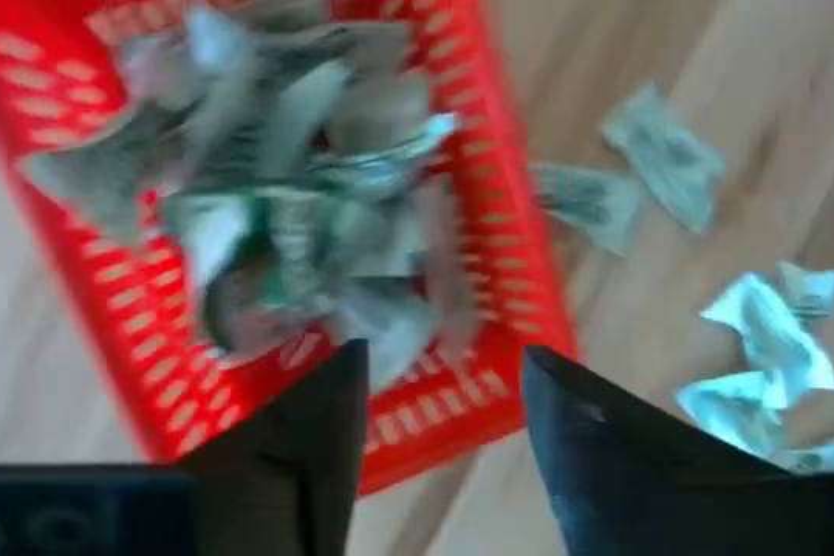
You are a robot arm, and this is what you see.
(1) Is the pointing axis of your fingers within 50mm of the small square red plastic bin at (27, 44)? True or false?
Solution: false
(2) How far forward must the end effector still travel before its fingertips come level with the small square red plastic bin? Use millimeters.
Solution: about 34mm
